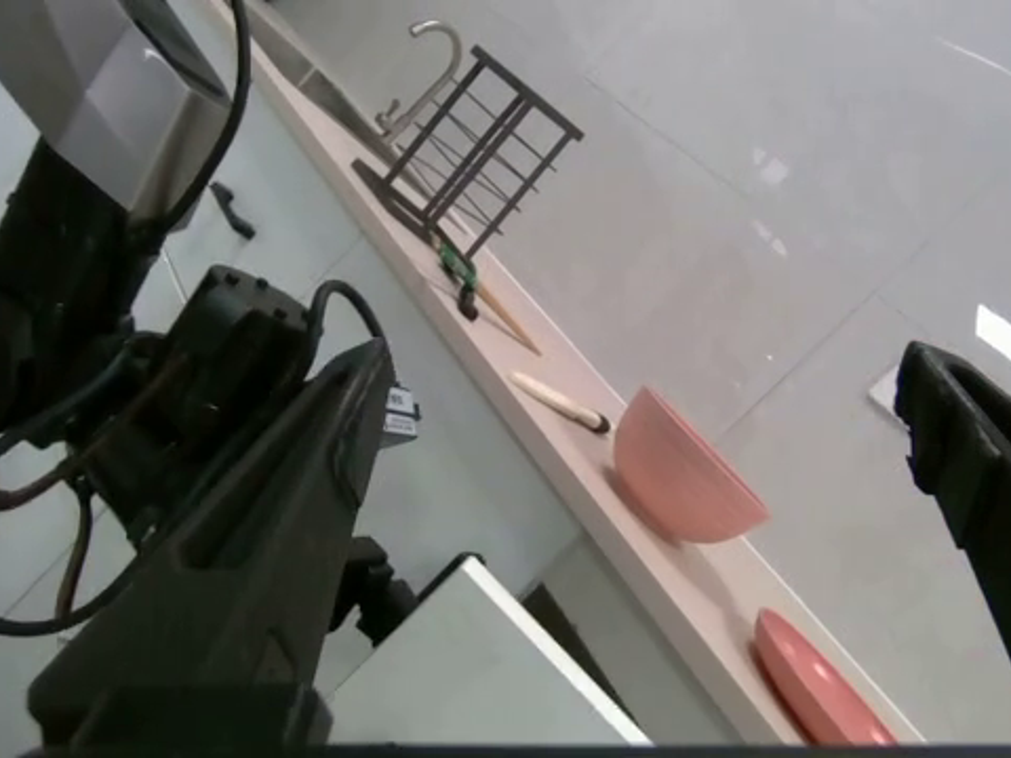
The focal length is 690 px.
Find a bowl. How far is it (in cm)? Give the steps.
Location: (681, 483)
Edges: (617, 423), (732, 538)
Span in pixels = sqrt((732 - 617)^2 + (538 - 423)^2) = 163 px
True span: about 12.8 cm
Distance = focal length * true span / span in pixels = 690 * 12.8 / 163 = 54.2 cm
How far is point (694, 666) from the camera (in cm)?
39.5
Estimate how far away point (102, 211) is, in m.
0.32
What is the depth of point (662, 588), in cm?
41.4
